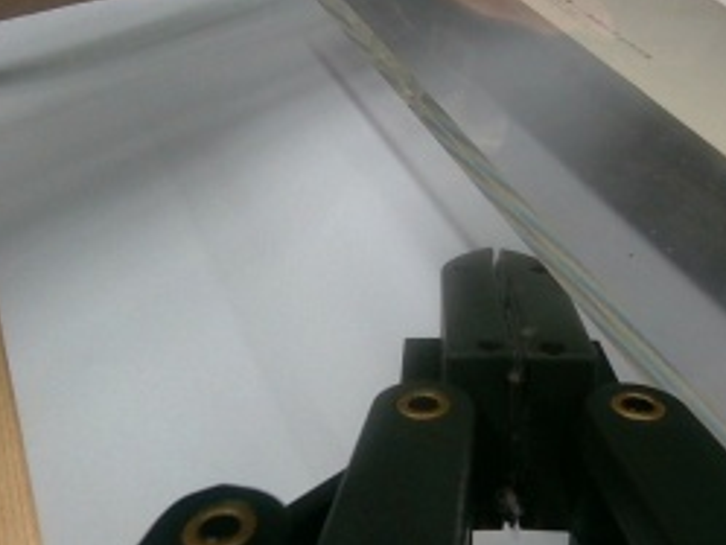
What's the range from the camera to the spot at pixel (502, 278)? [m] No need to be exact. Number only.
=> 0.10
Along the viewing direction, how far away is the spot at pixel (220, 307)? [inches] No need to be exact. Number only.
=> 8
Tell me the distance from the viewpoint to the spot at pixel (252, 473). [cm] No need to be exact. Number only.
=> 17
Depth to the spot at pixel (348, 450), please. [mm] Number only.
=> 168
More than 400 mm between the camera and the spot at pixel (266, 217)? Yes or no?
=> no
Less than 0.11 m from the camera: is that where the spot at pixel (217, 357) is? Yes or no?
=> no
